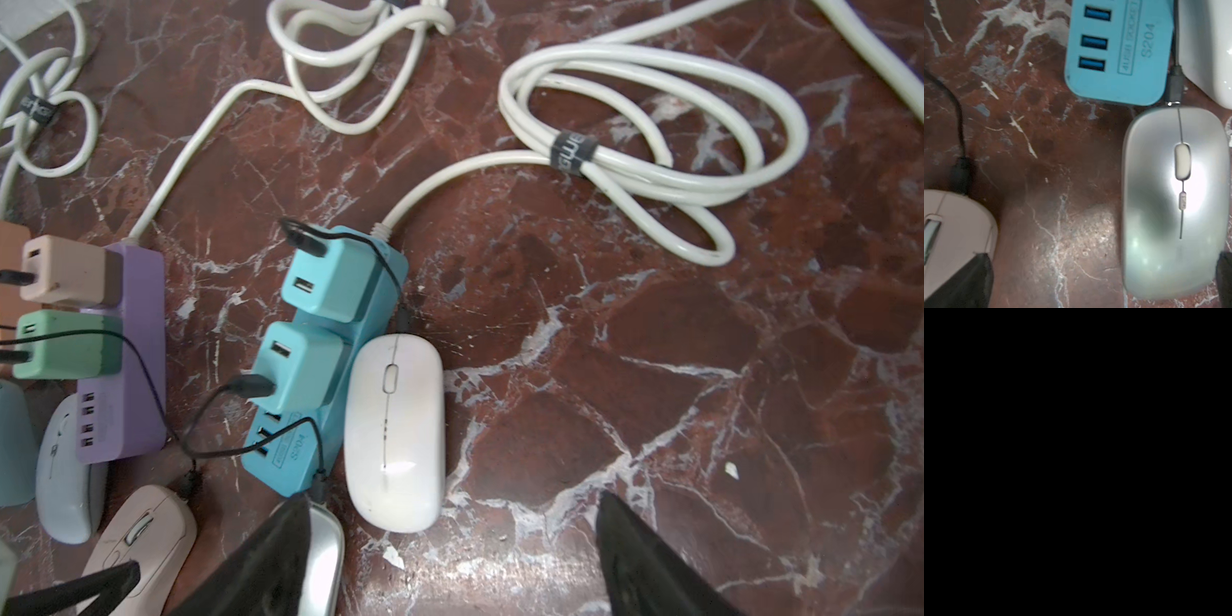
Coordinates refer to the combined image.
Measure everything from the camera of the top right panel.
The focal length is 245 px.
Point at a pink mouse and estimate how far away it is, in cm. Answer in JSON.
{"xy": [927, 250], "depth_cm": 11.8}
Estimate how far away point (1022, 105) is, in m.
0.145
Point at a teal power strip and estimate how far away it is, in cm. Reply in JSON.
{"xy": [1115, 35], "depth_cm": 11.6}
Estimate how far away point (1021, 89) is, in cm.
14.4
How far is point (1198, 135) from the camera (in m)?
0.123
